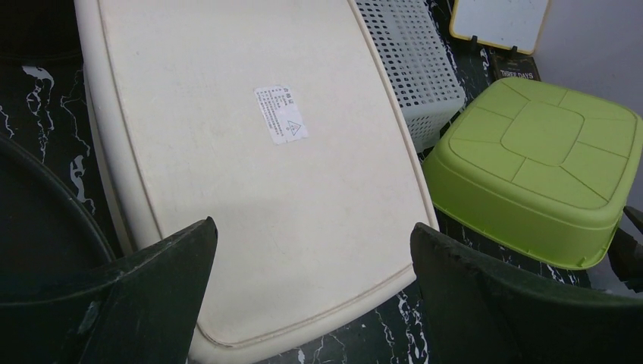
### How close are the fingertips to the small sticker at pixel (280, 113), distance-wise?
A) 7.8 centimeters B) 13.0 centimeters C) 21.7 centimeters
B

